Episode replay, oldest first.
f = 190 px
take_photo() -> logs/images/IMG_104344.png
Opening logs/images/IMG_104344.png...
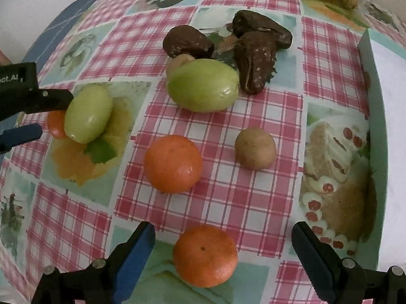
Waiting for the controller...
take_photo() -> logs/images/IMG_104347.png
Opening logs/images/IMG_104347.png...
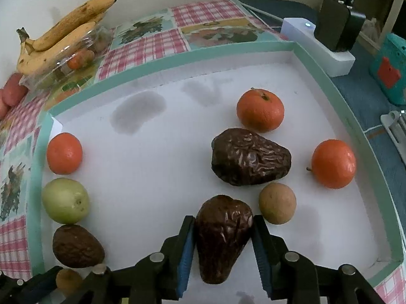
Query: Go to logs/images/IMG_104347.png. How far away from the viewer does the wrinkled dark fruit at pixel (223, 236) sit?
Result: 99 mm
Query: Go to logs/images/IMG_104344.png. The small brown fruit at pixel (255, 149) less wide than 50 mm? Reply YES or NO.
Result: YES
